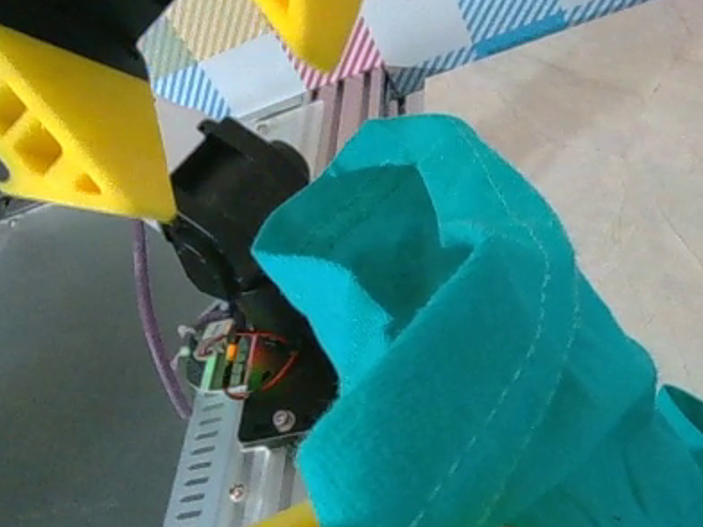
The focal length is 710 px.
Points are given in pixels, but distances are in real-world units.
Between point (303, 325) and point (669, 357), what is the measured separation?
216 millimetres

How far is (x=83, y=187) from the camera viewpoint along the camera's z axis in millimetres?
163

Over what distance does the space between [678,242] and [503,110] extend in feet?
0.68

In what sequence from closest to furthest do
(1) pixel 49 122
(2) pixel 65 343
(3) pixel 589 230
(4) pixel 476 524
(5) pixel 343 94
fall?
1. (4) pixel 476 524
2. (1) pixel 49 122
3. (3) pixel 589 230
4. (2) pixel 65 343
5. (5) pixel 343 94

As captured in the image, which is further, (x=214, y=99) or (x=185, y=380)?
(x=214, y=99)

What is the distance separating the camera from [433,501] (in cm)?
6.1

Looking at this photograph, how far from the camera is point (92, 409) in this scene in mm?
536

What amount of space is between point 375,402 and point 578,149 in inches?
18.44

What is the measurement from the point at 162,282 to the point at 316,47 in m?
0.51

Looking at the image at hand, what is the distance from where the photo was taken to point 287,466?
41.9cm

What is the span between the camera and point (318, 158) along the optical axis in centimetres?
63.5

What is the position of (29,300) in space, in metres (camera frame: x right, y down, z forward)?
(-0.314, 0.036, 0.692)

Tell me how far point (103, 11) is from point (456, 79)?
45.9 centimetres

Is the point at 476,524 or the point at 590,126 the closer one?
the point at 476,524

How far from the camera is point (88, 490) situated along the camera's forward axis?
0.48 meters

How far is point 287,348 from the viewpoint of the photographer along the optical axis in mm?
463

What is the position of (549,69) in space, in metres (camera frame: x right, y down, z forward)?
(0.162, -0.159, 0.572)

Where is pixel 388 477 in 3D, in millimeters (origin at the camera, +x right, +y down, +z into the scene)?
(3, 18, 60)

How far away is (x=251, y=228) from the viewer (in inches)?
15.17

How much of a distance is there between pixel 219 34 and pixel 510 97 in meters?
0.29

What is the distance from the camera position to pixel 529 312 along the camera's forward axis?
69 mm

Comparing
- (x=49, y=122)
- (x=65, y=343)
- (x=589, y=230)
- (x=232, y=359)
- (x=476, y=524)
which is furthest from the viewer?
(x=65, y=343)

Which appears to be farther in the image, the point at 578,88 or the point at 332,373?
the point at 578,88
